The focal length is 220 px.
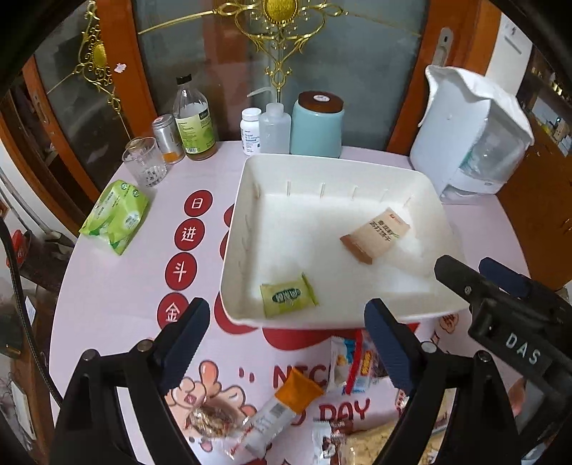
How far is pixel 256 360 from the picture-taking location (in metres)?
0.253

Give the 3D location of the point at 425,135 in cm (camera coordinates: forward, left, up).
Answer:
(36.3, -30.6, 23.1)

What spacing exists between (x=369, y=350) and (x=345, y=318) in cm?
6.0

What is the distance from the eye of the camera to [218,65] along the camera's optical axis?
0.338 metres

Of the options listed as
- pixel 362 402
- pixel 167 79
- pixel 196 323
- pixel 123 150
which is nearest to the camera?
pixel 196 323

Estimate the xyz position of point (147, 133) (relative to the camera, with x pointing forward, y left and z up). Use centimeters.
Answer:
(43.6, 35.2, 28.0)

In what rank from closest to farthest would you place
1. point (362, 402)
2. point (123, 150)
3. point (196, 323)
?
1. point (196, 323)
2. point (362, 402)
3. point (123, 150)

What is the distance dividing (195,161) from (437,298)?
1.788 feet

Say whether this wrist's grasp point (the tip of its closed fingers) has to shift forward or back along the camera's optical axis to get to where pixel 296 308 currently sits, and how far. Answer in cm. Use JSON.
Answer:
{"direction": "forward", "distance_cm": 14.8}

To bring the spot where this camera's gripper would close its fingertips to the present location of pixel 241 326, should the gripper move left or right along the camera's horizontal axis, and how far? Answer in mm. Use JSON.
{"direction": "left", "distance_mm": 57}

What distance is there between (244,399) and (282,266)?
0.642 feet

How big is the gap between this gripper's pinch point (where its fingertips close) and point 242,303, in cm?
15.9

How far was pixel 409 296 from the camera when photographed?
0.297 m

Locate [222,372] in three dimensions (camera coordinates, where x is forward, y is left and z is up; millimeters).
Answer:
(241, 79, -168)

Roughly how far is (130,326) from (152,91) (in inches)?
19.77

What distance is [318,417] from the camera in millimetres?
214

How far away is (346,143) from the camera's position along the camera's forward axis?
527 mm

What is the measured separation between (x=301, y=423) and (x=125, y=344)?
0.277 metres

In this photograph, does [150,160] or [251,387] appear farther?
[150,160]

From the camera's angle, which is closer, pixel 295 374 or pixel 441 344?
pixel 295 374

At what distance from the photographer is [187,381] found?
230 millimetres

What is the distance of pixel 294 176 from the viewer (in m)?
0.353

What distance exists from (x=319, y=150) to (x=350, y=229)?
0.562 feet

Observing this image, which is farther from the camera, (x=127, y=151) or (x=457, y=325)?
(x=127, y=151)

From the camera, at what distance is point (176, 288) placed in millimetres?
296

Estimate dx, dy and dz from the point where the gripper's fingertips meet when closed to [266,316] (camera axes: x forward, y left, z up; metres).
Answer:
(0.141, 0.022, -0.060)

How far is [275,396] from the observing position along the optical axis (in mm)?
219
